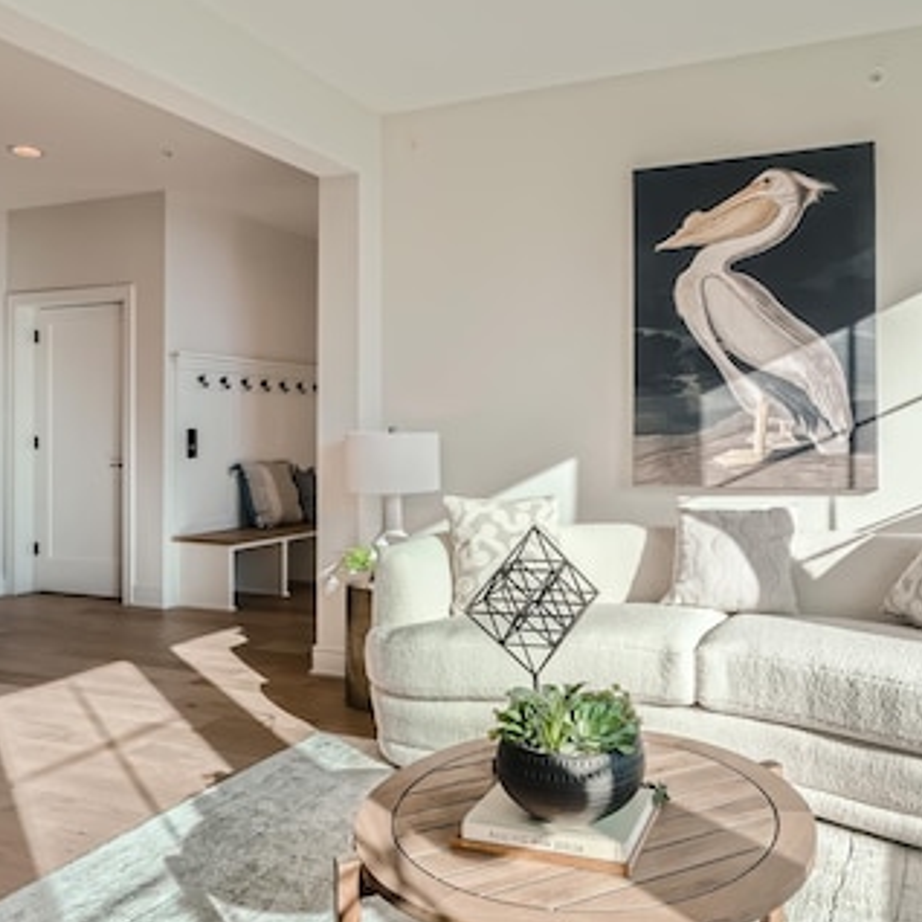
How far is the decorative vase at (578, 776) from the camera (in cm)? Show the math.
Endpoints: (493, 774), (644, 780)
Physical size ≈ 27.5 cm
Apparent size = √((644 − 493)² + (780 − 774)²) = 151 px
Focal length ≈ 860 px
Depth = focal length × physical size / apparent size = 860 × 27.5 / 151 = 156.6 cm
